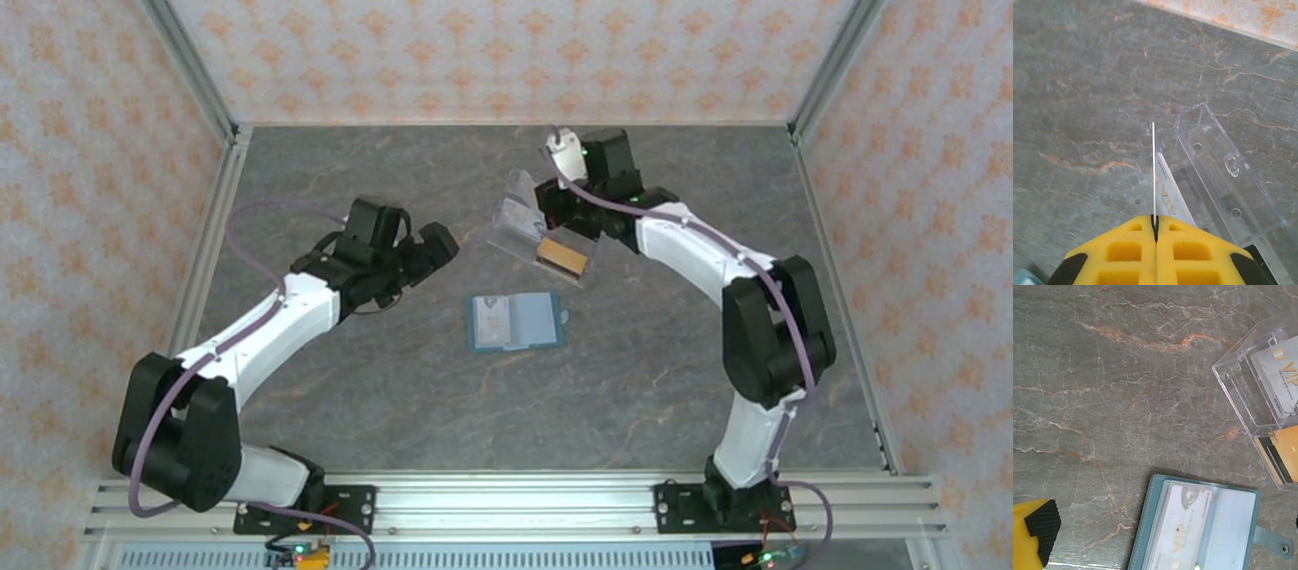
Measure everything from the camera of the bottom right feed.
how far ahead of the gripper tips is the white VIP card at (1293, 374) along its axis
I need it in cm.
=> roughly 17.7 centimetres
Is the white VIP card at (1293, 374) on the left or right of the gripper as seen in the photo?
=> right
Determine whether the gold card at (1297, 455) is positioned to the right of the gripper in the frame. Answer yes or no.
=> yes
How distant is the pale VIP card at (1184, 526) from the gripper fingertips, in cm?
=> roughly 15.4 centimetres
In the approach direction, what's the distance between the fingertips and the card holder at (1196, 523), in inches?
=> roughly 4.1 inches
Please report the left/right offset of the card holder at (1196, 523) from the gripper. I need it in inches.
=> right 0.7 inches
